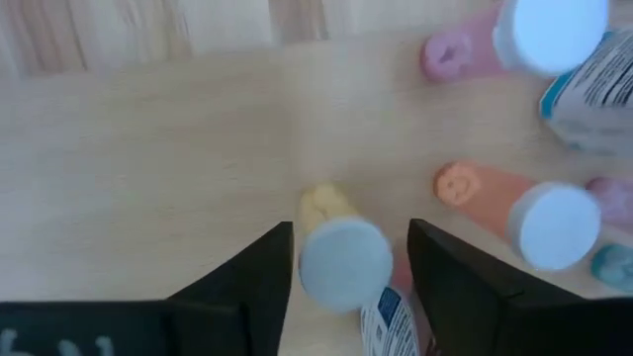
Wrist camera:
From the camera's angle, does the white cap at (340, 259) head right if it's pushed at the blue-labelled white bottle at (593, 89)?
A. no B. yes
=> B
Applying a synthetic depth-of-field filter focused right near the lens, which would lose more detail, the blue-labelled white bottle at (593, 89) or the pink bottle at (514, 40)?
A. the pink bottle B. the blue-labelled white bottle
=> B
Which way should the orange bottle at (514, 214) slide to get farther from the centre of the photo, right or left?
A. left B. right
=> B
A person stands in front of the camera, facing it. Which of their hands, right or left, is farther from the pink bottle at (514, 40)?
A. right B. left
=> A
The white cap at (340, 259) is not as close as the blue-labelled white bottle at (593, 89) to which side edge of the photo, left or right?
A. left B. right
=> B
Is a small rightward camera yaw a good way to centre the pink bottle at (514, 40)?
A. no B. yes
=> B
